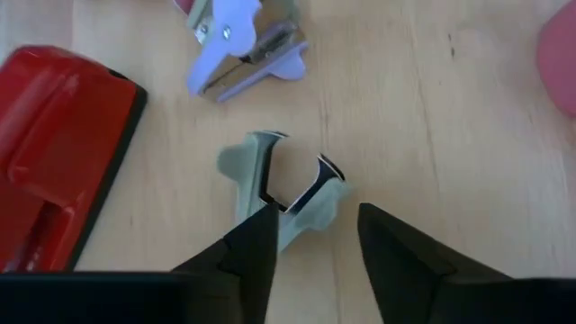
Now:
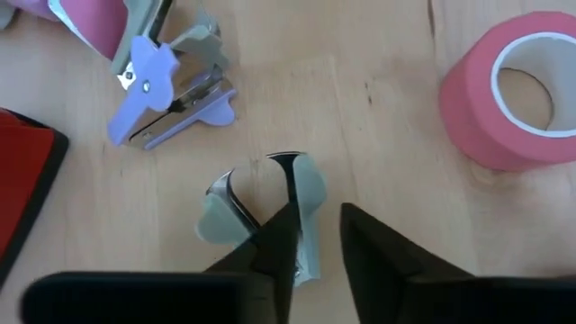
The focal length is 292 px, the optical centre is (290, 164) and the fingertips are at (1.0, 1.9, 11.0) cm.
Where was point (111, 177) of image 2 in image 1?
[184, 130]
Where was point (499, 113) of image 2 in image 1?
out of view
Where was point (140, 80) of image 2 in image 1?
[221, 27]
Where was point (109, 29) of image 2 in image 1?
out of view
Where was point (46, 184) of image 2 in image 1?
[129, 133]
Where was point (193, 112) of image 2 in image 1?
[265, 64]
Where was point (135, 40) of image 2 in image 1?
out of view
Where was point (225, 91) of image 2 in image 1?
[297, 43]
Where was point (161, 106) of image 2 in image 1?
[242, 51]
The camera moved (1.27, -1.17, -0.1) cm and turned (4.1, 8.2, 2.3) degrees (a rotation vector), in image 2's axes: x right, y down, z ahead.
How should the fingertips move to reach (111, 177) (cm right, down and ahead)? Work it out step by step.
In image 1: (184, 130)
Lens distortion: small
Without the rotation = (184, 130) rotated by (-4.1, -8.2, -2.3) degrees = (134, 155)
Disparity in x = 134 − 111 = 23 px
Pixels from centre = 134 − 290 = -156 px
Depth = (focal length × move right − pixels from centre × move ahead) ÷ disparity = (292 × 1.27 − (-156) × (-0.1)) ÷ 23 = (370.84 − 15.6) ÷ 23 = 355.24 ÷ 23 = 15.4 cm
Right of the camera ≈ -9.6 cm
Down from the camera ≈ 0.7 cm
From the fingertips = (right, down, depth) − fingertips = (-9.6, 0.7, 15.4) − (1.0, 1.9, 11.0) = (-10.6, -1.2, 4.4) cm
If I closed now, would that point be between the fingertips? no
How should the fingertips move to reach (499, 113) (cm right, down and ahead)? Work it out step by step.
In image 1: out of view, so can't triangulate
Estimated depth ≈ 11.5 cm
Right of the camera = (x − centre x) × depth ÷ focal length = (499 − 290) × 11.5 ÷ 292 = 8.2 cm
Down from the camera = (y − centre y) × depth ÷ focal length = (113 − 164) × 11.5 ÷ 292 = -2.0 cm
From the fingertips = (right, down, depth) − fingertips = (8.2, -2.0, 11.5) − (1.0, 1.9, 11.0) = (7.2, -3.9, 0.5) cm
If I closed now, would that point be between the fingertips? no
